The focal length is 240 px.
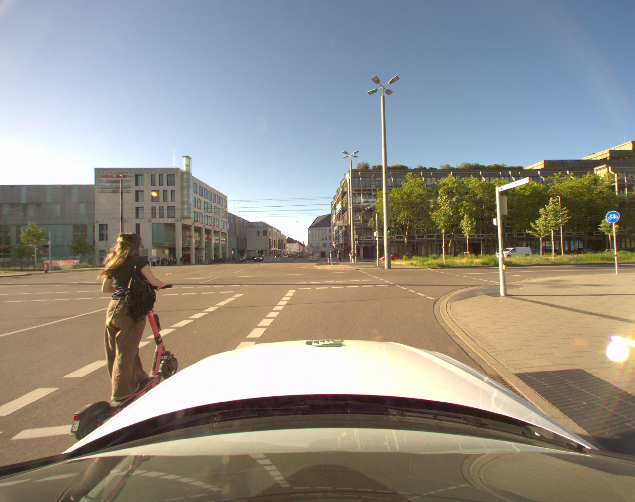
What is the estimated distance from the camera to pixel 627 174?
2267 inches

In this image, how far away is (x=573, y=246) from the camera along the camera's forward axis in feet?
213

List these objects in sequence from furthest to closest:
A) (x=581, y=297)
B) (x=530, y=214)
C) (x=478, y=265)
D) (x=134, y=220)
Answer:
(x=134, y=220), (x=530, y=214), (x=478, y=265), (x=581, y=297)

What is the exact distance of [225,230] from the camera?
7609 cm

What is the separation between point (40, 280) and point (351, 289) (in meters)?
20.1

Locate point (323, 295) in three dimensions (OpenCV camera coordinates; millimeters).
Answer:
(60, 1559, 8122)

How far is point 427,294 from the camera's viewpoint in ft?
27.3

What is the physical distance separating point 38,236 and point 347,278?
4280 centimetres

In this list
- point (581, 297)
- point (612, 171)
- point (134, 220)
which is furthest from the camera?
point (612, 171)

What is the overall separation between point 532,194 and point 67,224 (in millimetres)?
94020

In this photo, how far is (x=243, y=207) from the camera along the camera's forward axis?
26113mm

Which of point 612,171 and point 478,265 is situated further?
point 612,171

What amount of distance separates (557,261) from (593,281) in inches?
495

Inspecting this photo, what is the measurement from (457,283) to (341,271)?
750cm

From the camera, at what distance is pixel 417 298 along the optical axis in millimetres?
7427

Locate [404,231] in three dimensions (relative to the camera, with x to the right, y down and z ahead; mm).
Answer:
(21541, -4818, 62161)

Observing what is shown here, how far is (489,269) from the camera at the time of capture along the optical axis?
16318 mm

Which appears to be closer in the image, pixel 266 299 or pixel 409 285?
pixel 266 299

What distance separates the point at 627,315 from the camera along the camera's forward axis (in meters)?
5.00

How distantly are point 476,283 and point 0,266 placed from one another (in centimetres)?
5080

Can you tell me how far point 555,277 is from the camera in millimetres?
11490

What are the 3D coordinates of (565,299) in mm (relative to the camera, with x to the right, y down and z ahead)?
(6882, 1403, 6715)

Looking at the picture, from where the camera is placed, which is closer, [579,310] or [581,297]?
[579,310]
